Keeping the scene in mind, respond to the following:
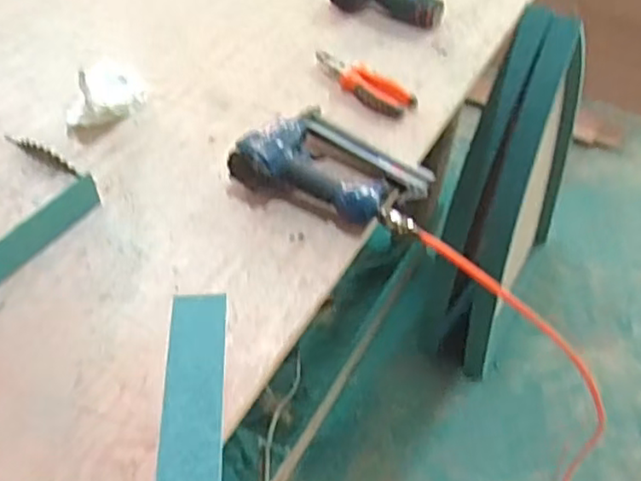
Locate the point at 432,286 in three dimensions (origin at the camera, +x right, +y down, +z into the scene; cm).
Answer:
(27.1, 11.0, 158.3)

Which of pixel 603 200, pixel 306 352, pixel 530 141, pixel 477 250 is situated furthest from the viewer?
pixel 603 200

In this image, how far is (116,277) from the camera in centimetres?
77.2

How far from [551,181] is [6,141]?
1.284 m

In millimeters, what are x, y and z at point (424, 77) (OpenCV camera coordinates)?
(159, -250, 1005)

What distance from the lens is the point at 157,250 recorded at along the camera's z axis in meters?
0.797

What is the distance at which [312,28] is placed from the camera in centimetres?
107.6

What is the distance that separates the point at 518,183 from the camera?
4.080 ft

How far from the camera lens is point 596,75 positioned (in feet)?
7.661

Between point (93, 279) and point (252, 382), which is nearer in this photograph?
point (252, 382)

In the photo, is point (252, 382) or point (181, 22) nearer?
point (252, 382)

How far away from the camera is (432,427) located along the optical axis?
1.527 metres

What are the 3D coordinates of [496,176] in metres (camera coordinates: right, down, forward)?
(0.340, -0.123, 1.266)

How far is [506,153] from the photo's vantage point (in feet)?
4.071

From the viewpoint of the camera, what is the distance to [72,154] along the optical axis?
0.884 meters

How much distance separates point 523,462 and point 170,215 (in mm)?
1082

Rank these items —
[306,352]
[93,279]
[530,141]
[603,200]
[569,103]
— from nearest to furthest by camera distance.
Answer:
[93,279] < [530,141] < [569,103] < [306,352] < [603,200]

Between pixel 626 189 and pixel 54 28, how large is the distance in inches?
65.76

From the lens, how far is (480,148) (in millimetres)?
1249

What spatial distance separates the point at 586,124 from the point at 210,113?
1.590m

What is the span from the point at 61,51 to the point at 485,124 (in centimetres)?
74.2

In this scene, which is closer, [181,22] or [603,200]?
[181,22]

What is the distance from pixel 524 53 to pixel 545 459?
0.913 m
